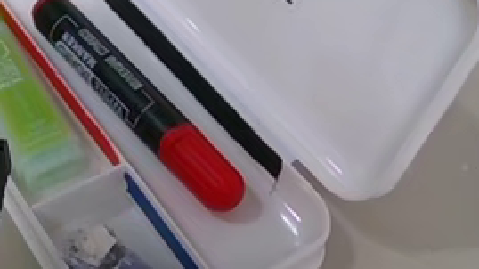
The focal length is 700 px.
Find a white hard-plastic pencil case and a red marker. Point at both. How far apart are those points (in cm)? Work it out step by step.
White hard-plastic pencil case: at (312, 25), depth ≈ 23.3 cm
Red marker: at (109, 73), depth ≈ 26.1 cm
Difference across the image ≈ 7.2 cm
Depth difference = 26.1 - 23.3 = 2.8 cm
Straight-line distance = √(difference across the image² + depth difference²) = √(7.2² + 2.8²) = 7.7 cm
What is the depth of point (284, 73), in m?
0.248
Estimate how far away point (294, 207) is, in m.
0.235
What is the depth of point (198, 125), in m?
0.269
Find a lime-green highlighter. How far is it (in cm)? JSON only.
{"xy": [47, 150], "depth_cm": 24.2}
